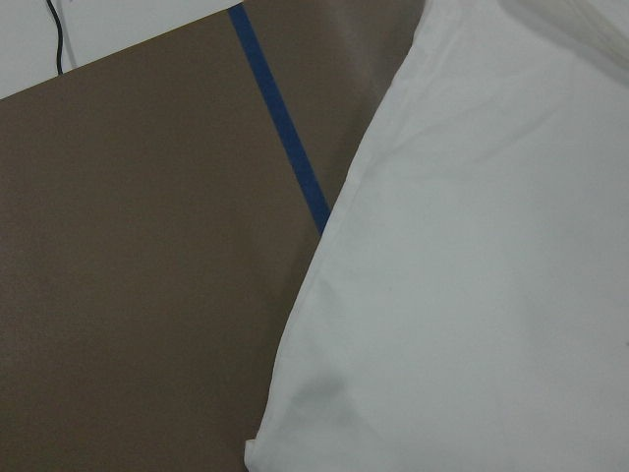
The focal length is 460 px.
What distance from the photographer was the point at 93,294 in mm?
254

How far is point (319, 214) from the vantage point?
25.2 cm

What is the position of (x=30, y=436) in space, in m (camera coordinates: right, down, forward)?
(-0.149, 0.104, 0.239)

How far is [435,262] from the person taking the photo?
0.240 meters

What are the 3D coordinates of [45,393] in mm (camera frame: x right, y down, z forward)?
(-144, 83, 244)

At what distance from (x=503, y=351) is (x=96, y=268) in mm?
222

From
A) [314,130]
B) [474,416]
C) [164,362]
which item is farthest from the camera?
[314,130]

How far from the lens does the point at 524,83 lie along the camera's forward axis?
0.259 m

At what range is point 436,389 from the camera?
8.84 inches

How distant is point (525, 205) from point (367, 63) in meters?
0.121

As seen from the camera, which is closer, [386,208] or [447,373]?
[447,373]

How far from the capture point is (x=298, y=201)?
0.255m

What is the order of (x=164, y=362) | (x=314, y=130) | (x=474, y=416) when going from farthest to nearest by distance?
(x=314, y=130) > (x=164, y=362) > (x=474, y=416)

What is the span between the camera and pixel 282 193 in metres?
0.257

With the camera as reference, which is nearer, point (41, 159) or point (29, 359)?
point (29, 359)

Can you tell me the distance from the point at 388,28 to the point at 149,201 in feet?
0.574

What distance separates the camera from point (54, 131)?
0.280m

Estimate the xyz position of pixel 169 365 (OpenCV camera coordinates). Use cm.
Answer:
(-7.7, 6.7, 24.1)

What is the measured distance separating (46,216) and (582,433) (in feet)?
1.005

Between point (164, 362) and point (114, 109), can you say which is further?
point (114, 109)

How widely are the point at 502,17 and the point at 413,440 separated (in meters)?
0.243

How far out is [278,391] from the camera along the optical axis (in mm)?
232

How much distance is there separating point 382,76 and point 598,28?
127 millimetres
